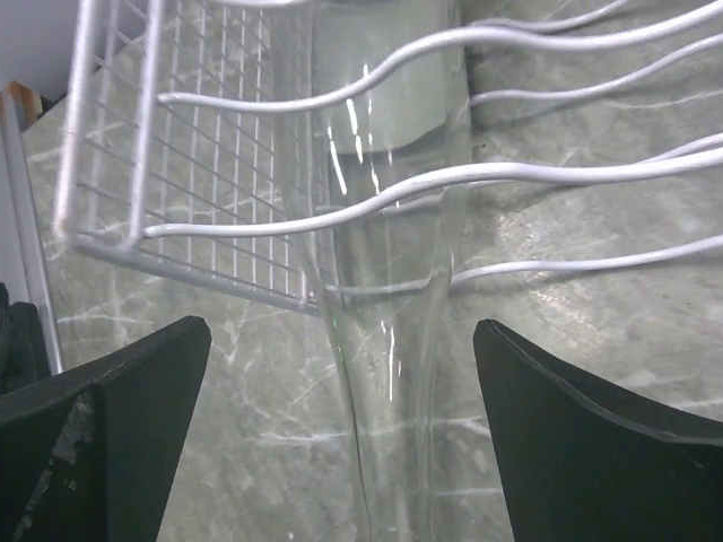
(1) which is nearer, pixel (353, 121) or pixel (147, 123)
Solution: Pixel (147, 123).
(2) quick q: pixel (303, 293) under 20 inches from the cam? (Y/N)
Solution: Y.
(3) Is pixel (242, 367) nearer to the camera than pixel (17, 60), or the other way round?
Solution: Pixel (242, 367).
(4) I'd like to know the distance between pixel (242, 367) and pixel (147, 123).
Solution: 6.1 inches.
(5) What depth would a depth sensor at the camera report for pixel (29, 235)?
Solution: 14.0 inches.
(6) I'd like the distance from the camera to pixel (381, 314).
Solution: 9.5 inches.
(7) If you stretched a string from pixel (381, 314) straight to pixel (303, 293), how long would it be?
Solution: 1.8 inches.
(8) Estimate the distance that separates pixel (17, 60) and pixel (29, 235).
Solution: 6.0 inches.
